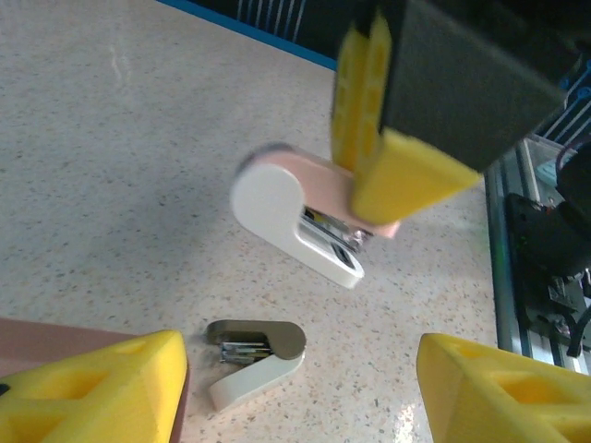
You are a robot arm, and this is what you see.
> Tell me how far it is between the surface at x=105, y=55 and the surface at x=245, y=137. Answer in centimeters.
approx. 22.4 cm
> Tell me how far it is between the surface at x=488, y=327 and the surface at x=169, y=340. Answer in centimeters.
approx. 31.7 cm
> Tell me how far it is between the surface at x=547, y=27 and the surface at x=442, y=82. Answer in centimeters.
approx. 3.6 cm
